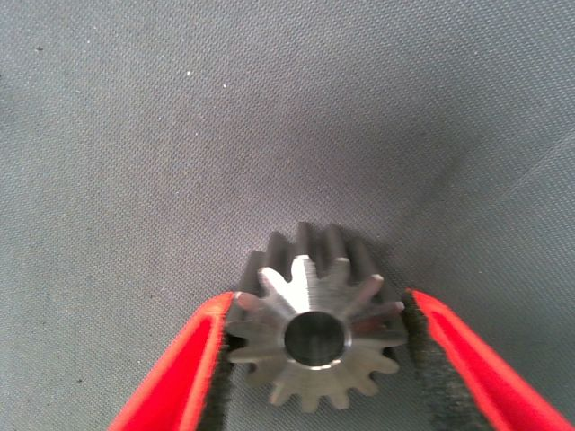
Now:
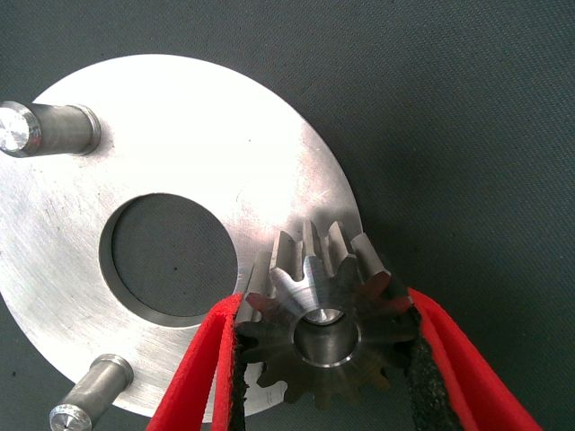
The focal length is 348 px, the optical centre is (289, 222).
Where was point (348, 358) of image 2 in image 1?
moved
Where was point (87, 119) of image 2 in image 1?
out of view
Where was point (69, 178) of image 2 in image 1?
out of view
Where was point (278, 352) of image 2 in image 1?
on the gripper
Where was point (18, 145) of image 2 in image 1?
out of view
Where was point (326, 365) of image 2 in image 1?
moved
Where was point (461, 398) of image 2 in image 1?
on the gripper
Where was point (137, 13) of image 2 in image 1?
out of view
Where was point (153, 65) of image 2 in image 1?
out of view
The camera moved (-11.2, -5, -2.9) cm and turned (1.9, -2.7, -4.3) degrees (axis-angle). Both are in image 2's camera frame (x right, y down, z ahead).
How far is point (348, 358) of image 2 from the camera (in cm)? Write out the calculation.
In image 1: it moved, so can't triangulate
Estimated depth: about 7.9 cm
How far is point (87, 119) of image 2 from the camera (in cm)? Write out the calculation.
In image 1: out of view, so can't triangulate
Estimated depth: about 10.6 cm
